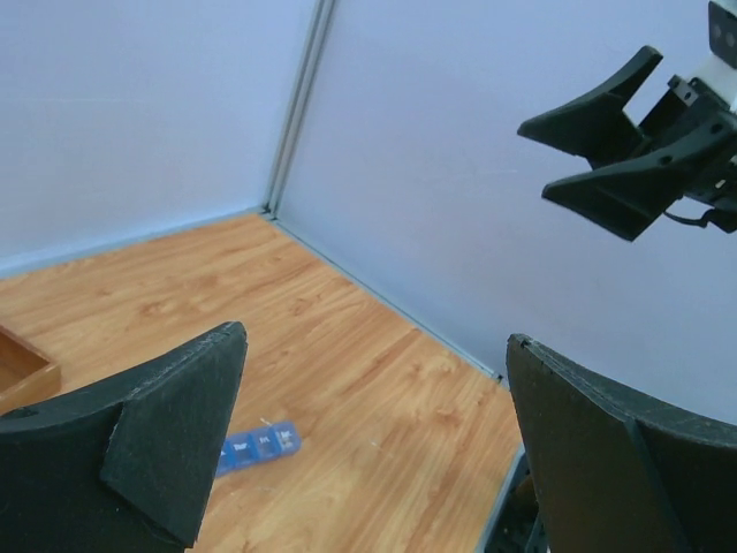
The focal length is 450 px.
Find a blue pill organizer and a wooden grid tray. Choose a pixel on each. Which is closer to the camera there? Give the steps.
Blue pill organizer: at (278, 440), depth ~ 54.8 cm
Wooden grid tray: at (29, 377), depth ~ 46.7 cm
Depths: 46.7 < 54.8
Answer: wooden grid tray
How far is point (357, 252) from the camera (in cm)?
101.1
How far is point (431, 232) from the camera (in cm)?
90.4
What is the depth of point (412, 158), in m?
0.87
